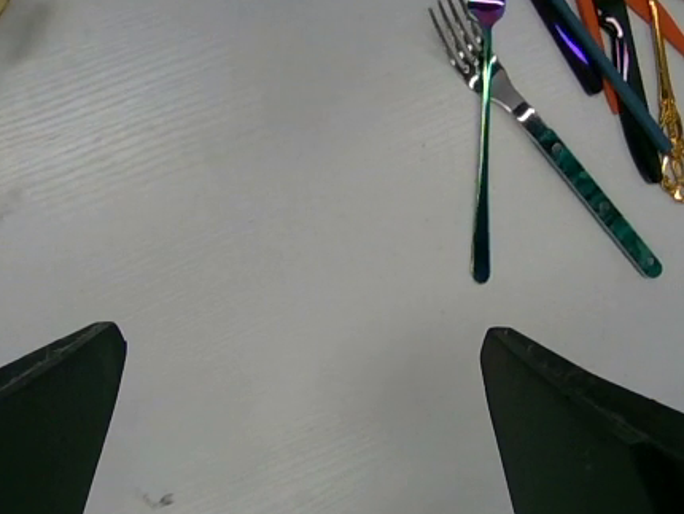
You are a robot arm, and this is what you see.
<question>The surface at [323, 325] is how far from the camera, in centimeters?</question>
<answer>36.1 cm</answer>
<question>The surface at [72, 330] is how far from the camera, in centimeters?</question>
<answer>34.3 cm</answer>
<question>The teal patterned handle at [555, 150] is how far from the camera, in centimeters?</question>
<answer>36.7 cm</answer>
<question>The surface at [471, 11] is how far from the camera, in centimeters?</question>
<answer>36.3 cm</answer>
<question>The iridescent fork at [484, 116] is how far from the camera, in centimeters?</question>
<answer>36.7 cm</answer>
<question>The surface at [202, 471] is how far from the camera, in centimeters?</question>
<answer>35.5 cm</answer>
